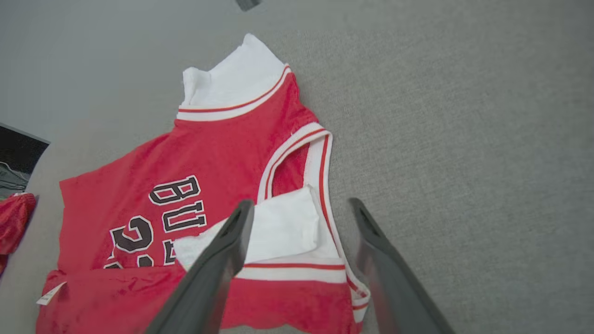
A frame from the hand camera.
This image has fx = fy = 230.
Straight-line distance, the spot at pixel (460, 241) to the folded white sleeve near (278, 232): 4.9in.
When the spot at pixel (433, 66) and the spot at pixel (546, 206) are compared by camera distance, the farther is the spot at pixel (433, 66).
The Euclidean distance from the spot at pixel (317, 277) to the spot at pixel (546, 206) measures 6.0in.
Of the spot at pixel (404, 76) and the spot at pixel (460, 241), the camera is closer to the spot at pixel (460, 241).
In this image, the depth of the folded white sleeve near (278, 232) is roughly 7.0in.
